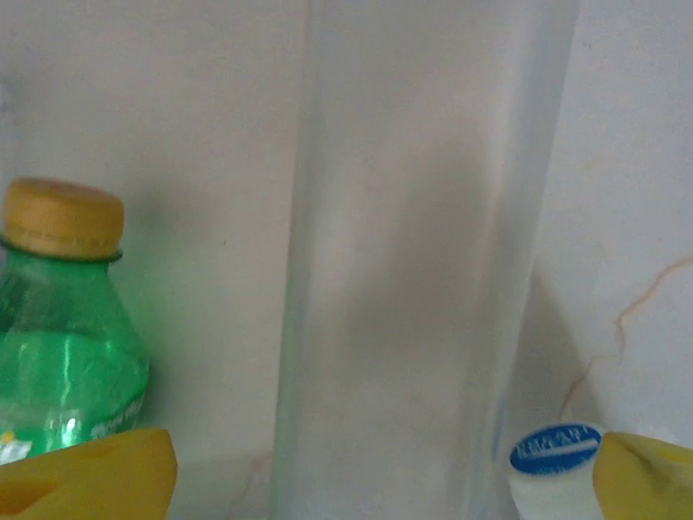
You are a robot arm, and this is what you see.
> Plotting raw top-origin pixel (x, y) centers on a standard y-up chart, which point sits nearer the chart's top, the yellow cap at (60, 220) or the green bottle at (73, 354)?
the green bottle
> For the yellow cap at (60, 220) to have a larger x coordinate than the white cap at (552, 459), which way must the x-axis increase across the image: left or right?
left
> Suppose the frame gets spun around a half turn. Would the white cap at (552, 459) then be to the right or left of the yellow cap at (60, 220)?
left
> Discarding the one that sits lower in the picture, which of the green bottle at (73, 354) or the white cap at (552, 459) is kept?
the green bottle
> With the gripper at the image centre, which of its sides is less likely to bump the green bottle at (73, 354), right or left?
right
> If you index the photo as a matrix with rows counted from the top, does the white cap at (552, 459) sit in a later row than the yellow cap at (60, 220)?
yes
